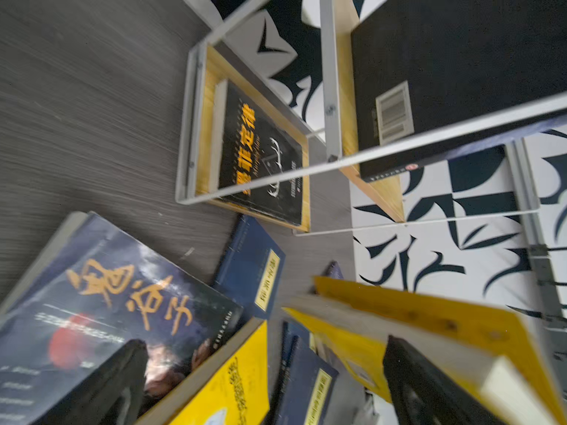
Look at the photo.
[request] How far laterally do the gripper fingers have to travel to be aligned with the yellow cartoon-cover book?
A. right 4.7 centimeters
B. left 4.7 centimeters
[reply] B
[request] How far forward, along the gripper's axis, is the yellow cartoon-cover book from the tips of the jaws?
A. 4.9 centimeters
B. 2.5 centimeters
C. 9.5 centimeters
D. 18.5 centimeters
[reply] C
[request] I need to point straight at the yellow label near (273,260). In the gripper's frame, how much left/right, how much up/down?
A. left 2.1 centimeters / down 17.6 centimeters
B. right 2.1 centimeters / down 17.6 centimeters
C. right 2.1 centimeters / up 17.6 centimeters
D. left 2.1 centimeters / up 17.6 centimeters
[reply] B
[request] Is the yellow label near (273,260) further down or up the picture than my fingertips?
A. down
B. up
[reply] B
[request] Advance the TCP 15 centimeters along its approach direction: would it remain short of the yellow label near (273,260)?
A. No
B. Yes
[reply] B
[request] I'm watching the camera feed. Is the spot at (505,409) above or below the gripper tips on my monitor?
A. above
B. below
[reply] B
